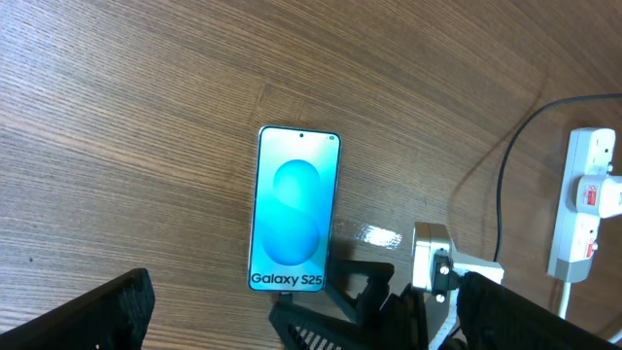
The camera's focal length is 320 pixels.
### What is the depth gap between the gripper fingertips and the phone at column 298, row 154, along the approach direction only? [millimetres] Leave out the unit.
175

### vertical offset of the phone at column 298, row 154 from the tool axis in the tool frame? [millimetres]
down by 28

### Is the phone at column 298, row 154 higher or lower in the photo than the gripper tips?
Higher.

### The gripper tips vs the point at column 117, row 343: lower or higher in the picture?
Higher.

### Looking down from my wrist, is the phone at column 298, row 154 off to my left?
Yes.

